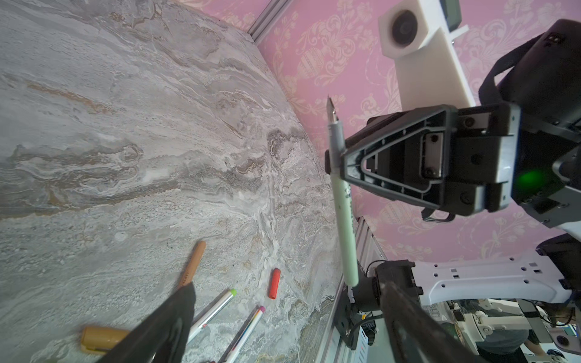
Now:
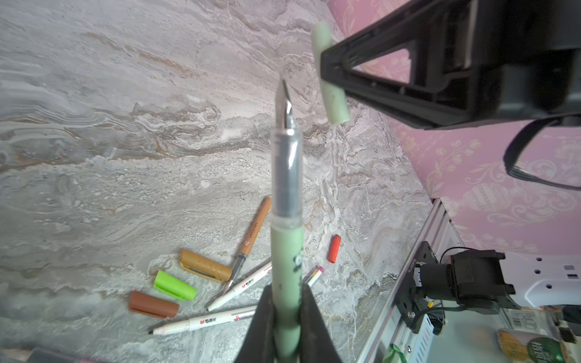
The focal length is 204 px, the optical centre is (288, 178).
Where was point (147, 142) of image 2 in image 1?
[35, 193]
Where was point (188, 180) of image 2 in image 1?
[97, 234]
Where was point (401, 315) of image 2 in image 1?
[340, 335]
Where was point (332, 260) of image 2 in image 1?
[273, 296]
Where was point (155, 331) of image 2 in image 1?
out of view
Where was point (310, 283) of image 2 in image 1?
[250, 327]
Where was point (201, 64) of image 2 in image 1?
[119, 99]
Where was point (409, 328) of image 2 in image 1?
[348, 346]
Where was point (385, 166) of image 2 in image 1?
[317, 193]
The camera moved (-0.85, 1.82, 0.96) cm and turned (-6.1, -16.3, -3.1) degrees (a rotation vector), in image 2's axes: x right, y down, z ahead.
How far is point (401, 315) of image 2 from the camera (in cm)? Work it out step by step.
Same point in image 1: (340, 335)
Lens distortion: small, but non-square pixels can throw off triangulation
Depth: about 38.1 cm
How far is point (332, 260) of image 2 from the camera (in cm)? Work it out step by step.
Same point in image 1: (273, 296)
Lens distortion: small, but non-square pixels can throw off triangulation
Depth: about 31.9 cm
